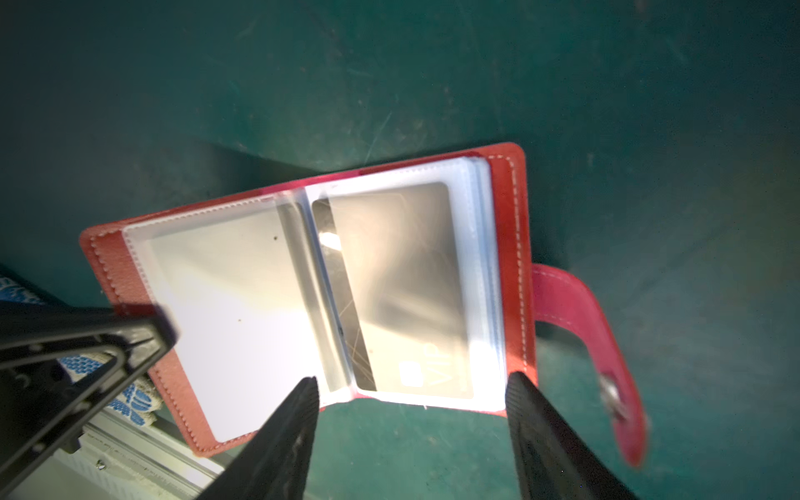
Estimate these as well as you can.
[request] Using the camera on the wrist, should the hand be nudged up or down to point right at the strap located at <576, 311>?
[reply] up
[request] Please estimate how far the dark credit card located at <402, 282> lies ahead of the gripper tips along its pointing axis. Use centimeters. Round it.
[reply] 2
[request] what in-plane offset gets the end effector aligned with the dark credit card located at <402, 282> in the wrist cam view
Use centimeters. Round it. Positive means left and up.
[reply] [0, 3]
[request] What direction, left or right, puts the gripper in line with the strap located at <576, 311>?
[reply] right
